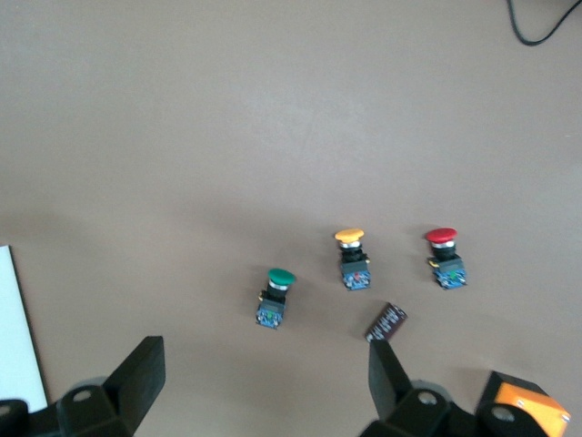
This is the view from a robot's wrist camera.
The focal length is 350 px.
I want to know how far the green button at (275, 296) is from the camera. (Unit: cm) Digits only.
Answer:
48.6
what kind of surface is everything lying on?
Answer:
a plain, smooth greyish-beige surface
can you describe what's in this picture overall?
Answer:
three push-button switches with green, yellow and red caps lie on a plain greyish-beige surface, along with a small dark block with pale markings. black gripper fingers reach in from the bottom, and there's an orange and black object at the lower right. a flat white thing shows at the left edge and a dark cable at the top right.
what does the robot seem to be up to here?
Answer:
it looks like it may be about to pick up one of the small parts lying in front of the gripper.
